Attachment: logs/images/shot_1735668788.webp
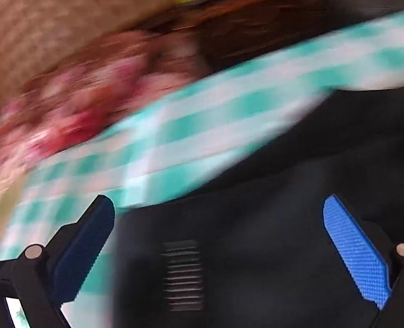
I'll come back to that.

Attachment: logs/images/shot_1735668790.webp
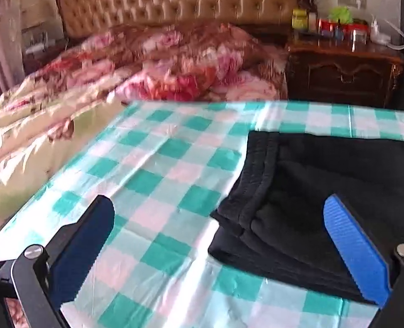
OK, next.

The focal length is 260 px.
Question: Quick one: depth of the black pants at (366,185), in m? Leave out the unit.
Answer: 0.275

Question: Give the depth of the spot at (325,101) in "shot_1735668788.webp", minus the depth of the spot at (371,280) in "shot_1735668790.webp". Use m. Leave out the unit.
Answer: 0.168

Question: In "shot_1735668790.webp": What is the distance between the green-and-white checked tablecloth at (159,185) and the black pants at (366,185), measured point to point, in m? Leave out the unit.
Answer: 0.335

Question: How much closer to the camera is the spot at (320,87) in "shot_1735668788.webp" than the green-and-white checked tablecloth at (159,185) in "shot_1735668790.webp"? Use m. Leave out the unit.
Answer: 0.154

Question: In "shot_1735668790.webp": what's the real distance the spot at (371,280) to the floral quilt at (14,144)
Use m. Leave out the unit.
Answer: 0.973

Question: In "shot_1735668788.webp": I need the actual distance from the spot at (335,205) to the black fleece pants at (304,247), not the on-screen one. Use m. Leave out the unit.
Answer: 0.099

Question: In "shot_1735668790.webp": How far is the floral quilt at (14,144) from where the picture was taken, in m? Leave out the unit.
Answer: 0.721

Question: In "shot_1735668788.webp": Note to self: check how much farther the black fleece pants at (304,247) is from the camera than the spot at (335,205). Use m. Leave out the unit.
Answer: 0.084

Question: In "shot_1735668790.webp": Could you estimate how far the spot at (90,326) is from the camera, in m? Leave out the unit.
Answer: 0.266

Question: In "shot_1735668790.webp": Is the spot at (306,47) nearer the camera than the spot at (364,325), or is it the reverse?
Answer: spot at (364,325)

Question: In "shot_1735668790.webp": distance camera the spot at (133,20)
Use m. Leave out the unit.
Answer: 1.589

